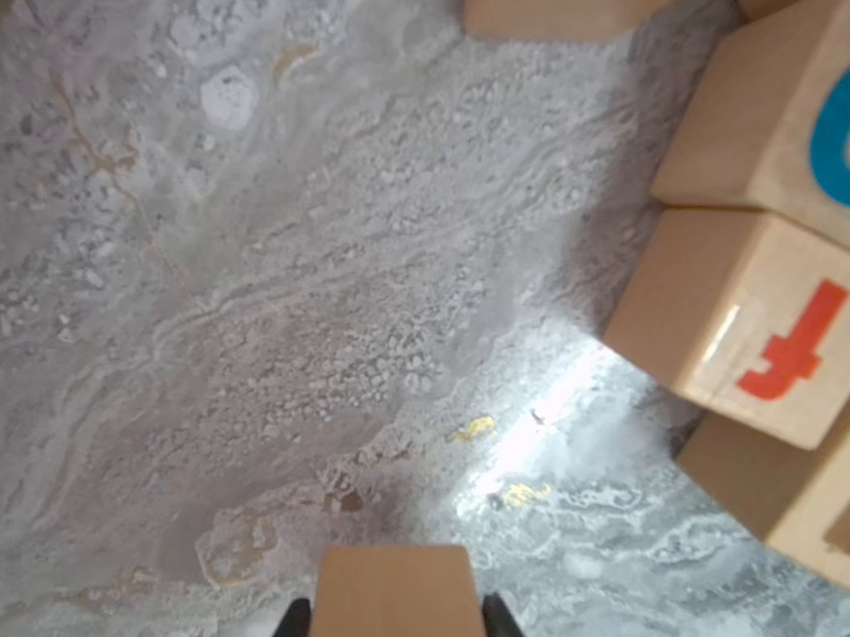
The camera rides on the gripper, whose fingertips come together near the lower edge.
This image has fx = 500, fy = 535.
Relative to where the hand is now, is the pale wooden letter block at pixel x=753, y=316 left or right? Right
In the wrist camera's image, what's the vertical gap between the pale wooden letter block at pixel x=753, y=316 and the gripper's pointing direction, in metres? 0.056 metres up
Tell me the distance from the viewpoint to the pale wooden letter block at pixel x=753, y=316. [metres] 0.078 metres
